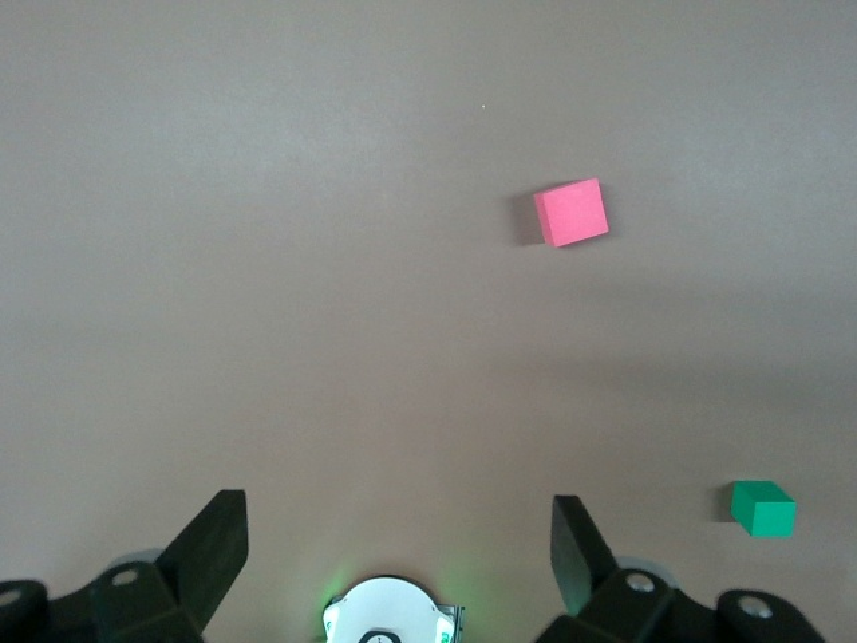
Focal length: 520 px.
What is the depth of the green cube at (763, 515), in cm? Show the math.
Physical size ≈ 6.8 cm
Edges: (763, 481), (763, 536)
Size in pixels = 536 − 481 = 55 px
Depth = focal length × physical size / size in pixels = 520 × 6.8 / 55 = 64.3 cm
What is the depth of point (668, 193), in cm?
59.9
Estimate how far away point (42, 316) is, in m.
0.667
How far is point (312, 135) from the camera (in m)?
0.600
